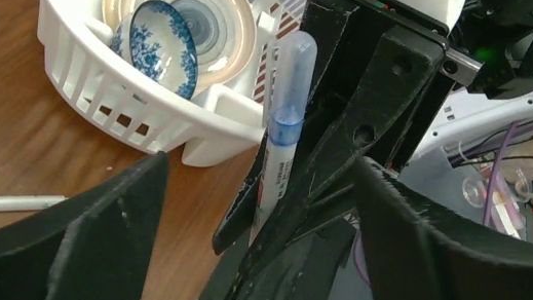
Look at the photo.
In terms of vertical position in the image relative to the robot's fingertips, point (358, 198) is further down.
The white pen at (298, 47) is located 2.0 inches from the end effector's fingertips.
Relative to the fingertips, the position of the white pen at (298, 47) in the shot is higher.
